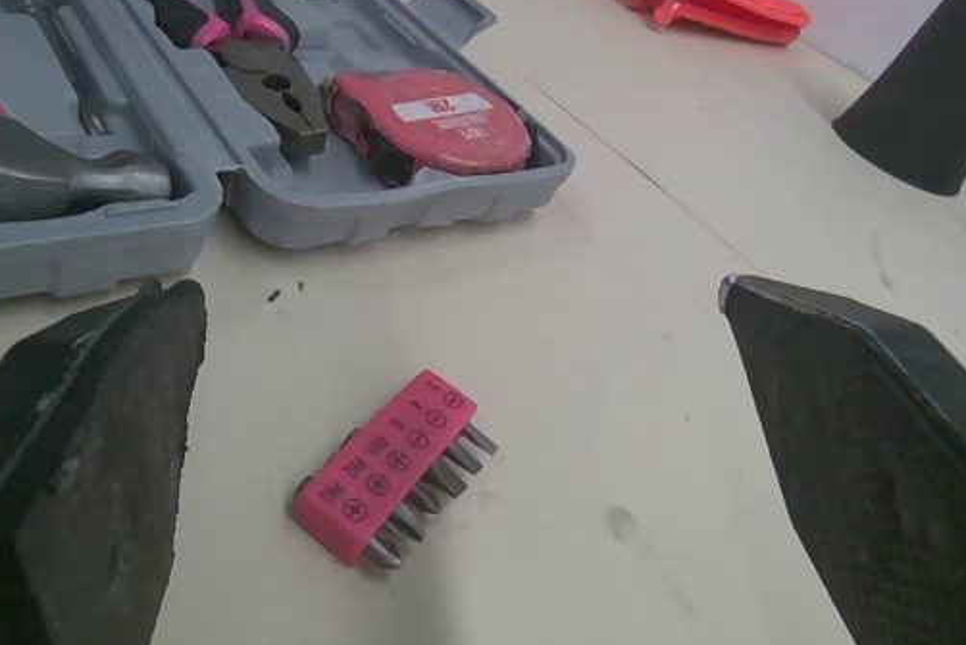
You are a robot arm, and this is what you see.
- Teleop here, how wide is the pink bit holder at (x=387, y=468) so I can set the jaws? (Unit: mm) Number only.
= 24
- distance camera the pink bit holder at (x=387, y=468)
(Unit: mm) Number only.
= 149
